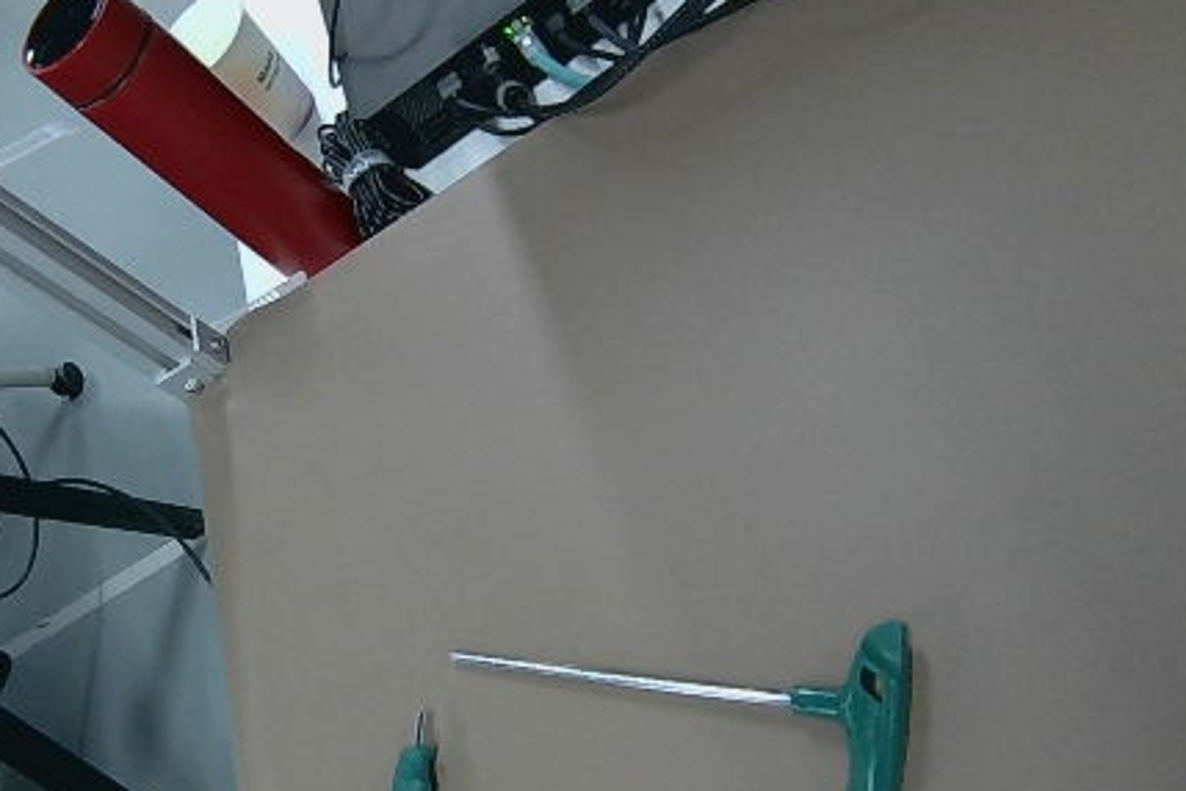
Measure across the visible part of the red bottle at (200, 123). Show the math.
Physical size ≈ 6.2 cm
Edge pixels: (156, 173), (230, 91)
Apparent size = √((230 - 156)² + (173 - 91)²) = 110 px
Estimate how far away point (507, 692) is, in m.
0.543
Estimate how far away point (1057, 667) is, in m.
0.427
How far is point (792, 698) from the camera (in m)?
0.465
